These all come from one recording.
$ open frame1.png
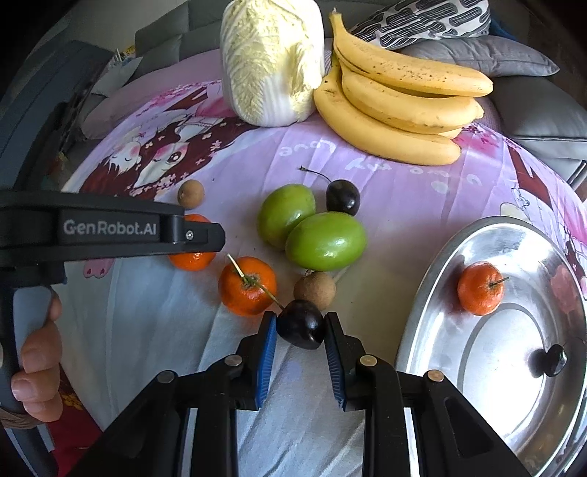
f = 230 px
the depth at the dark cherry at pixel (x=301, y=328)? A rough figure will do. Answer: 11 centimetres.
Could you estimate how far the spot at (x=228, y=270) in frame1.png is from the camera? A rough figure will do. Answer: 13 centimetres.
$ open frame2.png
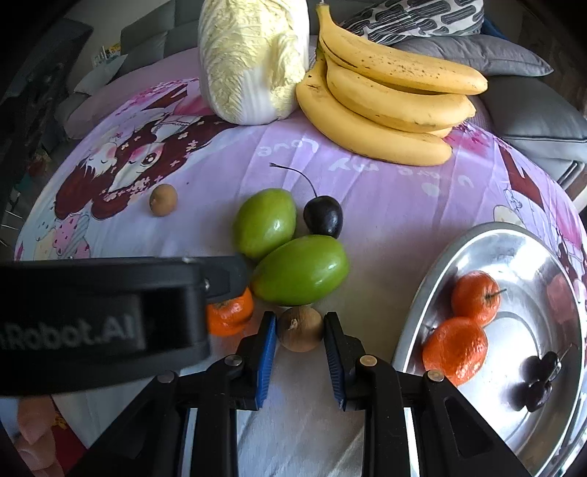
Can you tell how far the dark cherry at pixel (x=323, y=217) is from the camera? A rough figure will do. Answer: 14 centimetres.
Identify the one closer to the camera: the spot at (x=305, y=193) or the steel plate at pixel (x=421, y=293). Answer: The steel plate at pixel (x=421, y=293).
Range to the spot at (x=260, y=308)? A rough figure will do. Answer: 13 centimetres.
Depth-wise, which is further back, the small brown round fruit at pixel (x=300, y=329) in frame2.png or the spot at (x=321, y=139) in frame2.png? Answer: The spot at (x=321, y=139) in frame2.png.
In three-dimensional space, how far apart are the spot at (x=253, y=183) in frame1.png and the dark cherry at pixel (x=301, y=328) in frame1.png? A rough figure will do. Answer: 14 centimetres.
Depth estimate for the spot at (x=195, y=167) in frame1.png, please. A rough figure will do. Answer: 22 centimetres.
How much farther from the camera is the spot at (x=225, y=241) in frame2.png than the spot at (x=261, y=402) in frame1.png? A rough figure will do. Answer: 8 centimetres.
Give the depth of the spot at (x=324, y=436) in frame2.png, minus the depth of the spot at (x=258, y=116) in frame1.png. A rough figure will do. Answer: -12 centimetres.
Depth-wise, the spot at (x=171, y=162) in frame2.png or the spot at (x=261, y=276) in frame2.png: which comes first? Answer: The spot at (x=261, y=276) in frame2.png.
